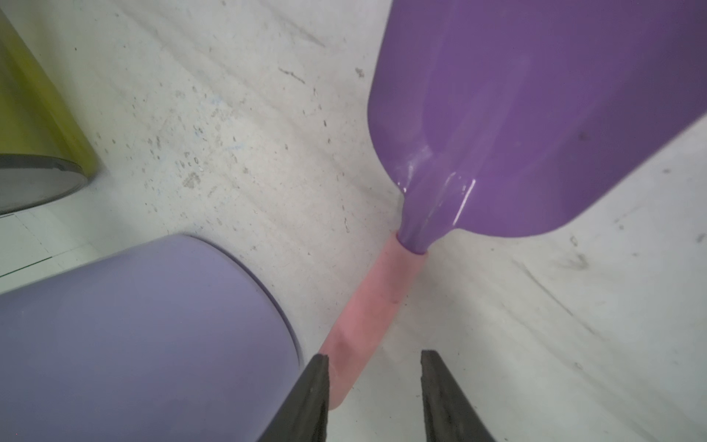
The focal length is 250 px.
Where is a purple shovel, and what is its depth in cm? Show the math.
Location: (535, 115)
Opposite edges: (383, 36), (539, 234)
Span in pixels = sqrt((539 - 383)^2 + (234 - 36)^2) = 252 px
Physical span: about 7.8 cm
Depth = focal length * physical span / span in pixels = 250 * 7.8 / 252 = 7.7 cm
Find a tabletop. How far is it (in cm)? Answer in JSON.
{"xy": [236, 126], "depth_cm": 11.6}
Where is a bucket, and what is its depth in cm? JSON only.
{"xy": [133, 325], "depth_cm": 10.9}
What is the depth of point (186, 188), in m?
0.15
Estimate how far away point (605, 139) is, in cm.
6.7
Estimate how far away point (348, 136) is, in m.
0.10
